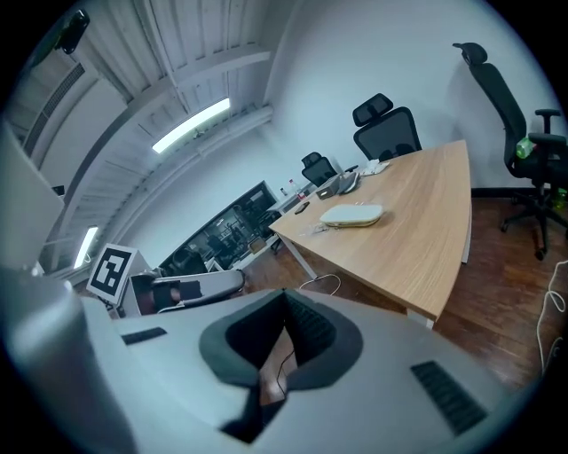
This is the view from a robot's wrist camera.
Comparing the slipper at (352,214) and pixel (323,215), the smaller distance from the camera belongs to the slipper at (352,214).
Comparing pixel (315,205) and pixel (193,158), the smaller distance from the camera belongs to pixel (315,205).
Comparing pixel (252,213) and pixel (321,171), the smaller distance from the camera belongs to pixel (321,171).
